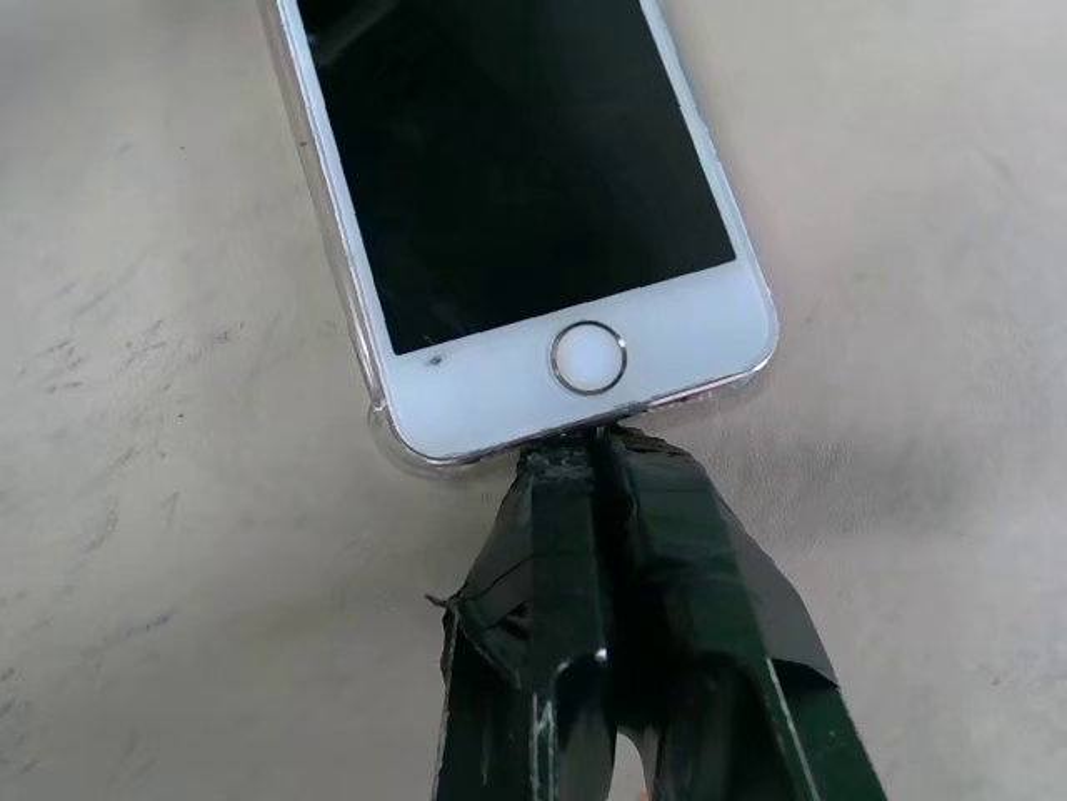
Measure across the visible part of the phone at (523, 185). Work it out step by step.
Actual size ~ 6.3 cm
Edge pixels: (327, 243), (708, 131)
Size in the image = sqrt((708 - 327)**2 + (243 - 131)**2) = 397 px
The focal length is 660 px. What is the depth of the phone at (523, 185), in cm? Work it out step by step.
Distance from the camera = focal length * actual size / size in the image = 660 * 6.3 / 397 = 10.5 cm
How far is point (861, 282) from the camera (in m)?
0.110
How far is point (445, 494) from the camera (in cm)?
9.7
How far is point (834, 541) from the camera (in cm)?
10.3
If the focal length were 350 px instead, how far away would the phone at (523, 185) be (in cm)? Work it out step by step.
Distance from the camera = focal length * actual size / size in the image = 350 * 6.3 / 397 = 5.6 cm
